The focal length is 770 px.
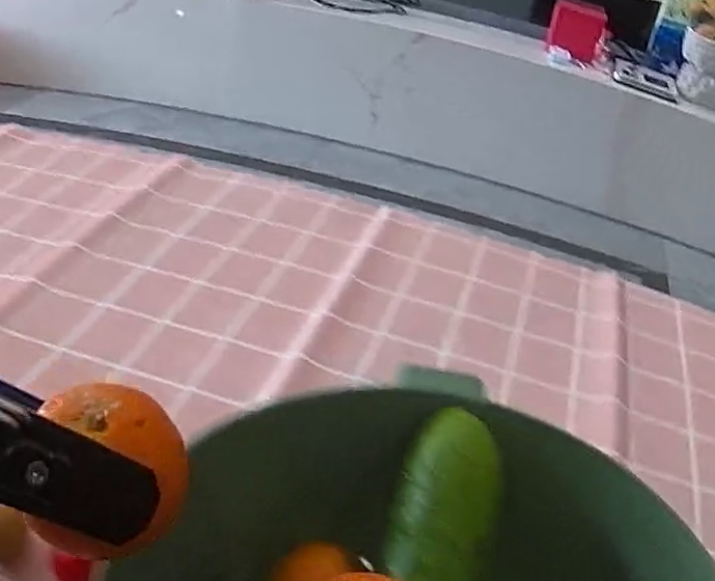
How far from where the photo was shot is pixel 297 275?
0.48 m

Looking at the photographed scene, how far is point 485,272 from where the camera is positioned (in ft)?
1.72

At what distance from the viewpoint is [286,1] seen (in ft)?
5.45

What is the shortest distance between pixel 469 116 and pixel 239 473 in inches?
59.69

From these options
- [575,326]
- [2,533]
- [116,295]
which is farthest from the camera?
[575,326]

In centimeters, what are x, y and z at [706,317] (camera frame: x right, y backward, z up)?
(25.5, -53.2, -1.2)

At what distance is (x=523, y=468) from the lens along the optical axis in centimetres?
27.0

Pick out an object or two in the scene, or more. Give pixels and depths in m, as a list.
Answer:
- green colander (657,562): 0.238 m
- cucumber (446,506): 0.239 m

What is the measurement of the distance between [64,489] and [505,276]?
435 mm

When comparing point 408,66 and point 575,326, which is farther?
point 408,66

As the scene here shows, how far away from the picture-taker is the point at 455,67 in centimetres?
162.4

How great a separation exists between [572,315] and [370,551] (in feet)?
0.89

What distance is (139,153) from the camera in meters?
0.61

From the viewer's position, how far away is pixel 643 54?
1717 mm

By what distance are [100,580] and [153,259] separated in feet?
1.02

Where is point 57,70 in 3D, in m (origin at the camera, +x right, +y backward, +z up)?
(-0.759, -1.846, 0.592)

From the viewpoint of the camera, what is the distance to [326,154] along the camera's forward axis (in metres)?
1.72

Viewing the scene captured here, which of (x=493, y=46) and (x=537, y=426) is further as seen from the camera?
(x=493, y=46)
